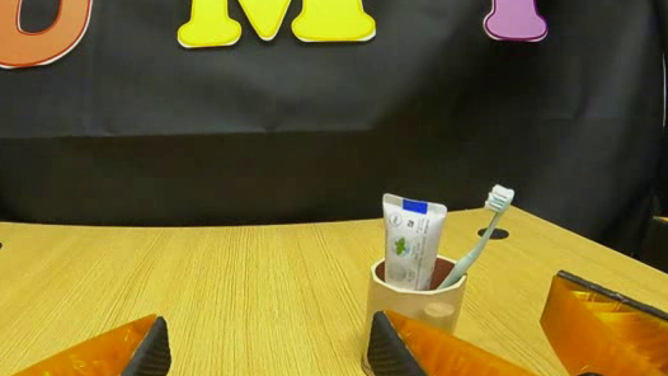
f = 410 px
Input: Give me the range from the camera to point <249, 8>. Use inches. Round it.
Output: That's 23 in.
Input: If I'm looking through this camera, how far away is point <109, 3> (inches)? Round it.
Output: Maybe 21 in.
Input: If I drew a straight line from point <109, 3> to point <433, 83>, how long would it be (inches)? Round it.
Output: Just about 23 in.
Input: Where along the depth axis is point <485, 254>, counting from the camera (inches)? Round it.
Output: Maybe 20 in.
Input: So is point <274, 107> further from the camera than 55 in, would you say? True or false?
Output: false
